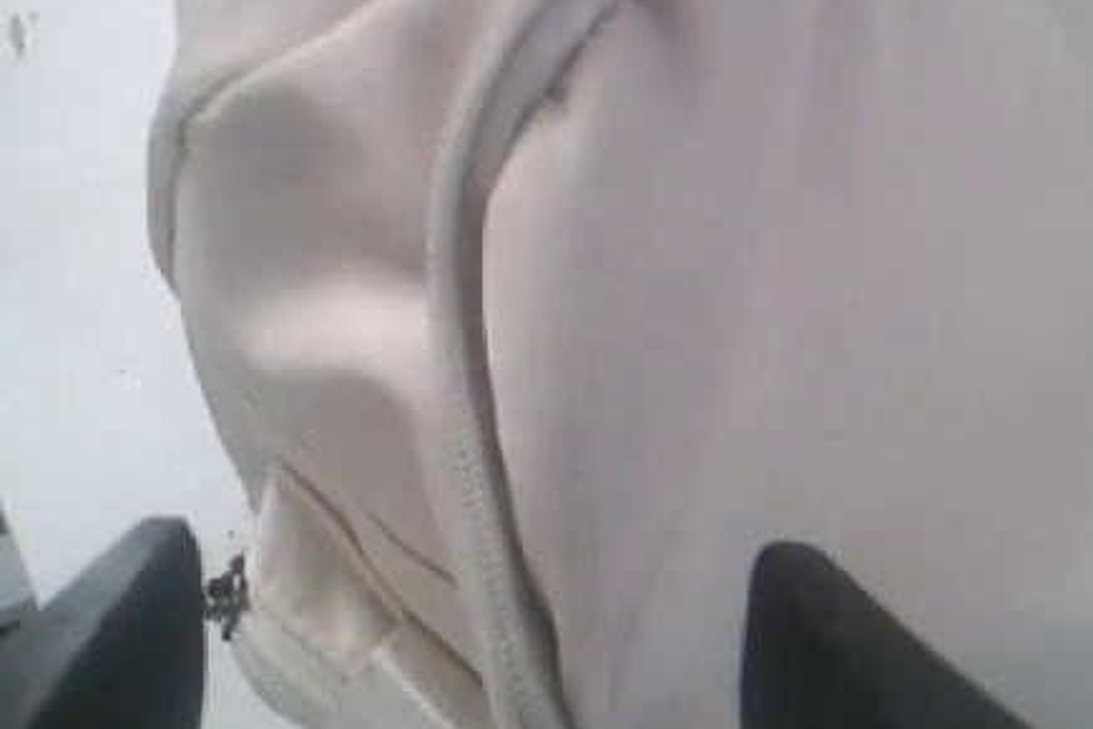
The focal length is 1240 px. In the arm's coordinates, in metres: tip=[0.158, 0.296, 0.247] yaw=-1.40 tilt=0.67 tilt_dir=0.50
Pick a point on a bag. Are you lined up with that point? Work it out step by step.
Bag: at (702, 154)
Where the gripper would land if lowered vertically: (579, 636)
Offset right in the image ≈ 0.019 m
Offset up in the image ≈ 0.083 m
Image right, in the arm's axes = (cos(yaw), sin(yaw)) = (cos(-1.40), sin(-1.40)) = (0.170, -0.985)
Image up, in the arm's axes = (-sin(yaw), cos(yaw)) = (0.985, 0.170)
Move = offset right * image right + offset up * image up = 0.019 * (0.170, -0.985) + 0.083 * (0.985, 0.170) = (0.085, -0.005) m
Goal = tip + move = (0.158, 0.296) + (0.085, -0.005) = (0.243, 0.291) m
Distance to move = sqrt(0.085^2 + (-0.005)^2) = 0.085 m
Lined up (within 0.02 m)? 0.085 >= 0.02, so no
